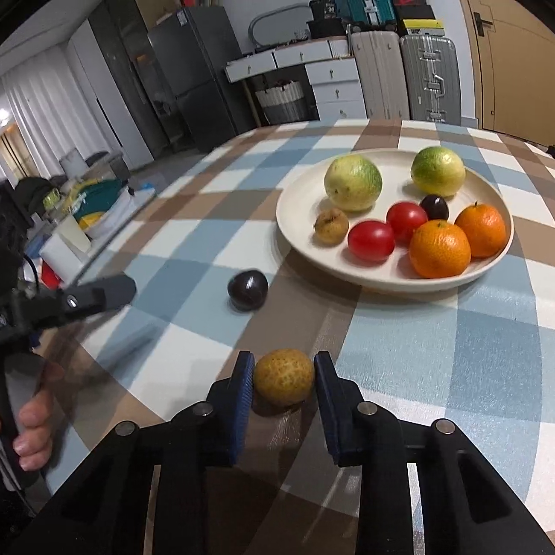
Teleop here, how wide is the dark plum seen at (x=248, y=290) so I can set the jaws?
Answer: 1.1 in.
From the camera, how far is the dark plum seen at (x=248, y=290)?
(a) 6.6 in
(b) 4.6 in
(c) 9.5 in
Answer: a
Hey, which is nearer the camera, the small brown-yellow fruit seen at (x=283, y=374) or the plate?
(a) the small brown-yellow fruit
(b) the plate
Answer: a
